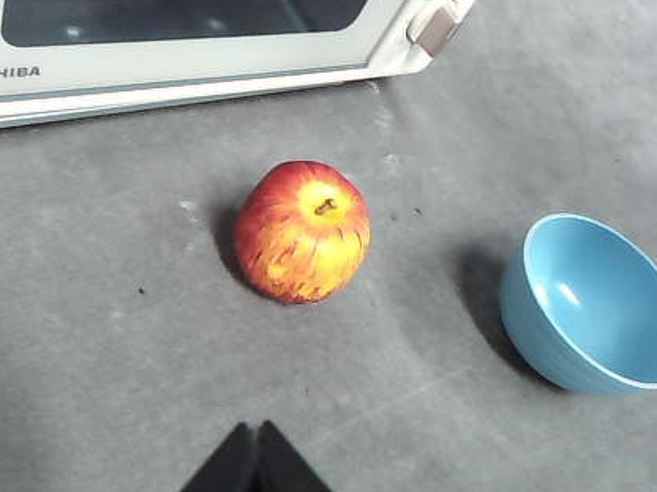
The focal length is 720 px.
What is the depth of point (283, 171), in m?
0.387
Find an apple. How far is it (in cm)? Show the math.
Location: (304, 231)
Edges: (250, 285), (351, 184)
Size in pixels = sqrt((351 - 250)^2 + (285 - 184)^2) = 143 px
Actual size: about 7.7 cm
Depth = focal length * actual size / size in pixels = 720 * 7.7 / 143 = 38.8 cm
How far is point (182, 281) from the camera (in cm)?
39.4
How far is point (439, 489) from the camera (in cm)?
38.5
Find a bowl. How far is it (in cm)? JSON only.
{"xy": [596, 303], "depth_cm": 49.0}
